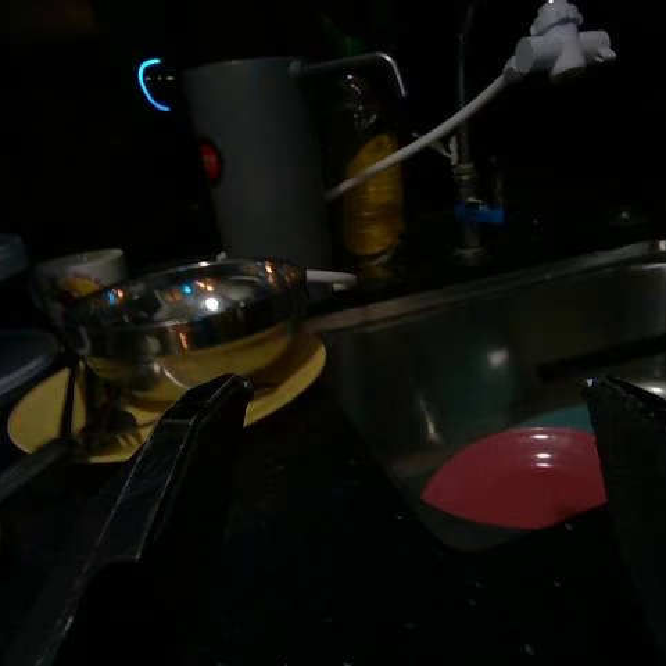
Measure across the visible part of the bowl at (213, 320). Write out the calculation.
Actual size ≈ 14.6 cm
Endpoints: (86, 361), (304, 292)
Size in the image = sqrt((304 - 86)^2 + (361 - 292)^2) = 229 px
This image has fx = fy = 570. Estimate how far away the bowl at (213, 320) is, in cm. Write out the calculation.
Distance = focal length * actual size / size in the image = 570 * 14.6 / 229 = 36.3 cm
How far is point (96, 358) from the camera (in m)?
0.354
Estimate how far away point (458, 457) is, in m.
0.518
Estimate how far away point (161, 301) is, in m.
0.438
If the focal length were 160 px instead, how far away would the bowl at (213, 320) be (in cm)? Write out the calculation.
Distance = focal length * actual size / size in the image = 160 * 14.6 / 229 = 10.2 cm
